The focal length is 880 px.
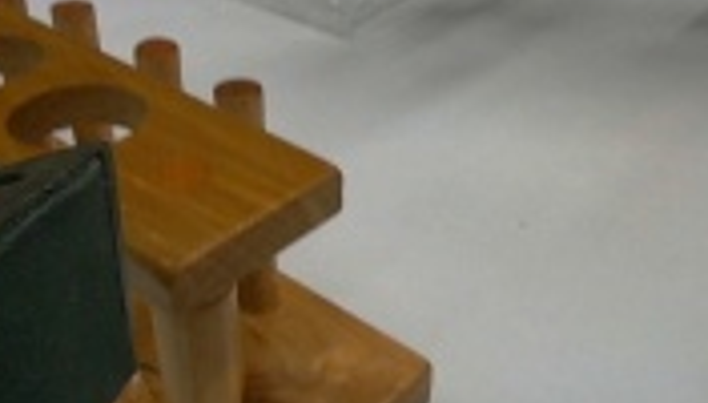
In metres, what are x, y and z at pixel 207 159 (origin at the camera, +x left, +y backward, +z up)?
(0.023, -0.146, 0.007)

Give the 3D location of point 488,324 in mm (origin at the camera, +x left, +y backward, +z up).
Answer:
(-37, -235, -33)

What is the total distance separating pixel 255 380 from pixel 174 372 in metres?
0.048

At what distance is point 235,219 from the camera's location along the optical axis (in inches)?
5.27

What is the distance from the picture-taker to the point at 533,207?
0.903ft

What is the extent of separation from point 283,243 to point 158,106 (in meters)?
0.039

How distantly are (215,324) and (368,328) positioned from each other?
2.70 inches

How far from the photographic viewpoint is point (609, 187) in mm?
282

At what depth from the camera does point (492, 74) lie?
34.5cm

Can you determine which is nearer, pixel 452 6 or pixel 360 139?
pixel 360 139

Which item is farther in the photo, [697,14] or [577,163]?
[697,14]

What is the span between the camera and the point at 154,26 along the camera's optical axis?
0.380 meters

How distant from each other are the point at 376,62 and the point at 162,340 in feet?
0.722

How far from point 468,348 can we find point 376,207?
0.213 ft

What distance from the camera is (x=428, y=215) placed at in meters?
0.273

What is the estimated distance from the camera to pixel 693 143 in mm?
303

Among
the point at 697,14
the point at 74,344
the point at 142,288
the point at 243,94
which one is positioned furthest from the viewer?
the point at 697,14

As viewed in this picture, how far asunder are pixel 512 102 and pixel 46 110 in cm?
20.1

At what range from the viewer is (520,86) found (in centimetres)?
33.7

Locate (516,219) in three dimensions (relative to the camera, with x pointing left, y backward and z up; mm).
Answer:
(-51, -270, -6)

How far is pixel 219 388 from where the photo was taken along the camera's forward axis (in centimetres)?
16.1

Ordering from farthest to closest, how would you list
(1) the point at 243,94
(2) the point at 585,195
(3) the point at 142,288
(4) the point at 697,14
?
(4) the point at 697,14 > (2) the point at 585,195 > (1) the point at 243,94 > (3) the point at 142,288

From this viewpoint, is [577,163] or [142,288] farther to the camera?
[577,163]
